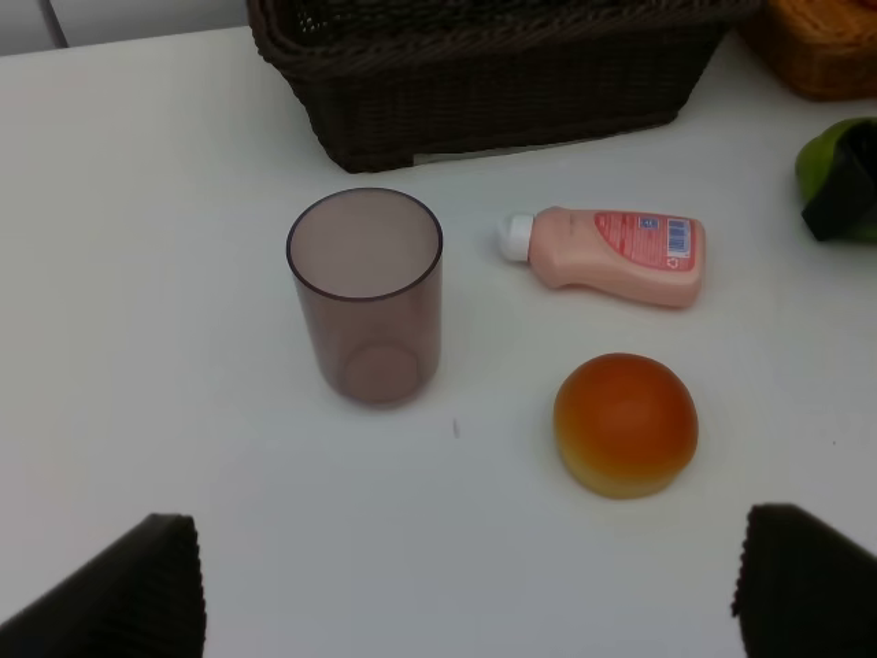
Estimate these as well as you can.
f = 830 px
1. What's the approach distance from the fingertips to the mauve cup in centimeters? Digits only.
27.3
2. I want to know the distance between the gripper fingertips and the dark basket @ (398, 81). I need it in centimeters. Digits only.
38.2
3. Along the gripper's forward direction, how far do the fingertips have left to the pink bottle in centimeters? Digits only.
32.5
4. Is the gripper currently to the right of the mauve cup, so that it must move left?
Yes
5. What's the sideways correction so the jaws line up with the pink bottle in centimeters? Digits only. Use signs: + is right.
+10.5
